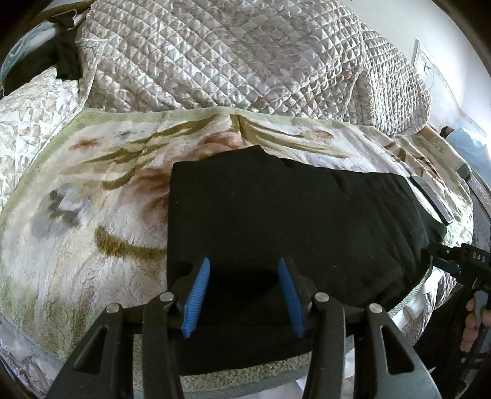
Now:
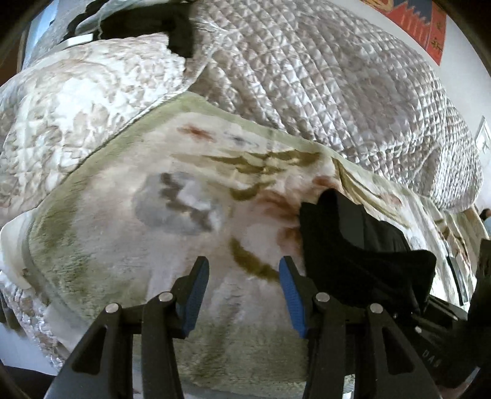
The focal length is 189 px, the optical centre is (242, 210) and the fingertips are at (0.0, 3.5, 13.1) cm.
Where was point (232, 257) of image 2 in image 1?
[95, 244]
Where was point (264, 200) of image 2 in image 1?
[137, 179]
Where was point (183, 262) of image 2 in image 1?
[54, 258]
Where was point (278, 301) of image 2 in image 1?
[129, 277]
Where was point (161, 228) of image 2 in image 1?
[45, 237]
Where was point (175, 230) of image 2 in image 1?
[52, 235]
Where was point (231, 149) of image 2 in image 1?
[113, 146]
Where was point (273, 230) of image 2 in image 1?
[140, 205]
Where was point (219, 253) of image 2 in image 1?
[82, 242]
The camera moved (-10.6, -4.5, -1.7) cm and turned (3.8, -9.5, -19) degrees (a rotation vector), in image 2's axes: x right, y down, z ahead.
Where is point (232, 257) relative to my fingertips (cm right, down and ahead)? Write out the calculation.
Match in image 1: (95, 244)
Lens distortion: too large to triangulate
Depth by eye ≈ 16.8 cm
Right of the camera = (x − centre x) × depth / focal length = (232 − 242) × 16.8 / 189 = -0.9 cm
Down from the camera = (y − centre y) × depth / focal length = (257 − 210) × 16.8 / 189 = 4.2 cm
From the fingertips = (right, down, depth) − fingertips = (-0.9, 4.2, 16.8) − (0.0, 3.5, 13.1) = (-0.9, 0.7, 3.7) cm
Would the fingertips close on that exact spot? no
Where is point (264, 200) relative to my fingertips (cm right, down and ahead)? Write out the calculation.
Match in image 1: (137, 179)
Lens distortion: too large to triangulate
Depth by eye ≈ 24.3 cm
Right of the camera = (x − centre x) × depth / focal length = (264 − 242) × 24.3 / 189 = 2.8 cm
Down from the camera = (y − centre y) × depth / focal length = (200 − 210) × 24.3 / 189 = -1.3 cm
From the fingertips = (right, down, depth) − fingertips = (2.8, -1.3, 24.3) − (0.0, 3.5, 13.1) = (2.8, -4.8, 11.2) cm
Would the fingertips close on that exact spot? no
